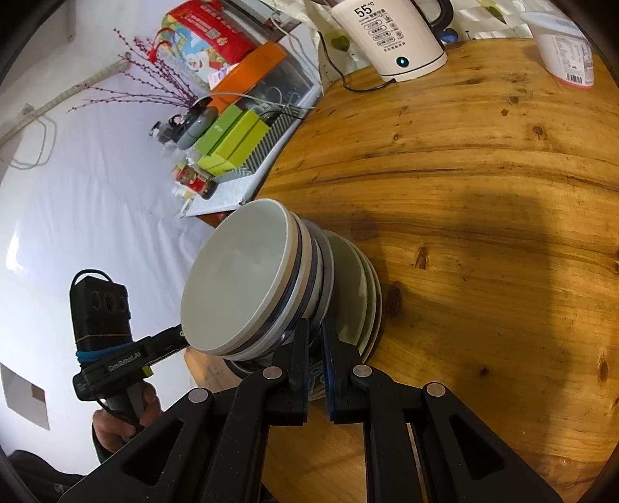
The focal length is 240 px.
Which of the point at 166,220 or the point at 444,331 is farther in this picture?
the point at 166,220

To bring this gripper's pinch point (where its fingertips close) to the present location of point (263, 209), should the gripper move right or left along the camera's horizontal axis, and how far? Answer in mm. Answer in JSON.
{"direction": "left", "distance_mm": 33}

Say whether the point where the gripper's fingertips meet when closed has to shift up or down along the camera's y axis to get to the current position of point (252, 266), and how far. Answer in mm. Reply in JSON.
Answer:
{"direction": "up", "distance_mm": 34}

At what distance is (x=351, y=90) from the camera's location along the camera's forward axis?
1.203ft

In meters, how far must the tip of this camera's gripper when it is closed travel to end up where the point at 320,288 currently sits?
0.02

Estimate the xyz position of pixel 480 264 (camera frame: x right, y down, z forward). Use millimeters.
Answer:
(118, 1, 133)

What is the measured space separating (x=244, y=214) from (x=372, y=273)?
107 millimetres

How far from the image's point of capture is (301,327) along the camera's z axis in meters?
0.11

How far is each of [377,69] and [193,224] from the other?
41.08 inches

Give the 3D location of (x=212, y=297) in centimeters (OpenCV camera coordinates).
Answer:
(-7.6, 2.7, 17.5)

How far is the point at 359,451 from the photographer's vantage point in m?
0.13

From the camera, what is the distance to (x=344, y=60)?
45.9cm

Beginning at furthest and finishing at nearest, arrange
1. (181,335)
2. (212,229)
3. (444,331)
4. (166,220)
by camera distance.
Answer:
(212,229) → (166,220) → (181,335) → (444,331)

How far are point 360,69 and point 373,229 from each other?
20.20 inches

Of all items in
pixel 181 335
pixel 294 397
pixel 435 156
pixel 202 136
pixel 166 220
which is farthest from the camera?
pixel 166 220

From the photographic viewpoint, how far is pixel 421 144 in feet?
0.70

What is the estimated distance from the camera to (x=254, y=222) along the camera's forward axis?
0.566 ft

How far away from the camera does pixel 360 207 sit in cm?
23.6

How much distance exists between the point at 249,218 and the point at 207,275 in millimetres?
60

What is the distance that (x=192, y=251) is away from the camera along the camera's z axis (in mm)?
1097

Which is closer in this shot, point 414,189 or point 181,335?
point 181,335

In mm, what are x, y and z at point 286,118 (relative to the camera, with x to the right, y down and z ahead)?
(-58, -365, 519)

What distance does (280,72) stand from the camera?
1.753 ft

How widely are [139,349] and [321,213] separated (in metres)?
0.23

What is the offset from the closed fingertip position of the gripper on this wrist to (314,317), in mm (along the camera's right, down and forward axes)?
(2, -6, 1)

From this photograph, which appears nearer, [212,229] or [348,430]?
[348,430]

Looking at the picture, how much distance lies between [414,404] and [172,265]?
3.971 feet
